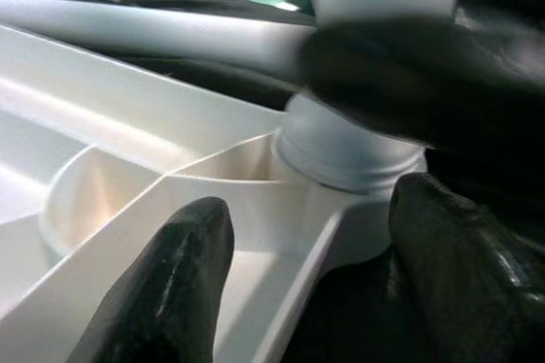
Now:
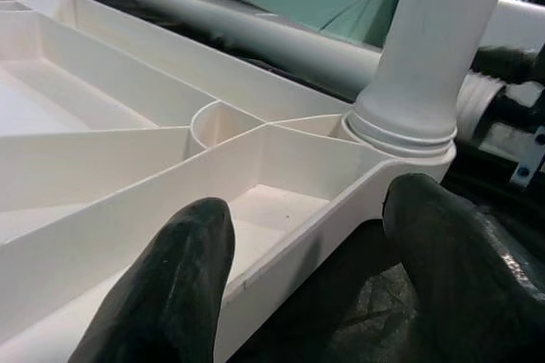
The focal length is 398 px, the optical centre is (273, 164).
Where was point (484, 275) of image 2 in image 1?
on the gripper
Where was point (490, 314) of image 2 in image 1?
on the gripper
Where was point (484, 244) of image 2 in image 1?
on the gripper
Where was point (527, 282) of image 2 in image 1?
on the gripper
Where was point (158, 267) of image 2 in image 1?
on the gripper
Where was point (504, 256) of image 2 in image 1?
on the gripper
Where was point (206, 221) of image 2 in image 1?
on the gripper
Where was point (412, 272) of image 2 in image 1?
on the gripper
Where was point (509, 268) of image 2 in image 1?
on the gripper
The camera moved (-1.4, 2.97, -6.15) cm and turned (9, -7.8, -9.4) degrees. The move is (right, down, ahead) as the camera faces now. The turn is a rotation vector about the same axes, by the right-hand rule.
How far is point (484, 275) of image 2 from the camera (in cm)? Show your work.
Match in image 1: it moves with the camera, so can't triangulate
Depth by eye: about 6.4 cm
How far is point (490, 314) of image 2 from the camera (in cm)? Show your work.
Match in image 1: it moves with the camera, so can't triangulate
Depth by eye: about 6.1 cm
